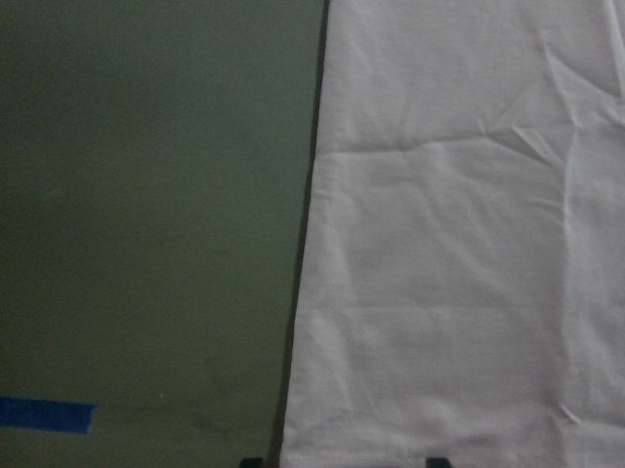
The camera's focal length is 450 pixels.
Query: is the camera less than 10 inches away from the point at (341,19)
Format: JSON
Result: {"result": true}
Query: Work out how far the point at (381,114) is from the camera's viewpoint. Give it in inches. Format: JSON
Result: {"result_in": 7.1}
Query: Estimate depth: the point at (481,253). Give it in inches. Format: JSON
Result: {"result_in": 7.1}
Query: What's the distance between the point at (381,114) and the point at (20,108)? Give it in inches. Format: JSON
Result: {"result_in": 5.3}
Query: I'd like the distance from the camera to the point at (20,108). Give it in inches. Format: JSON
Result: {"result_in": 6.5}
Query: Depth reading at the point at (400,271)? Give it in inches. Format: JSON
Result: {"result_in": 6.9}
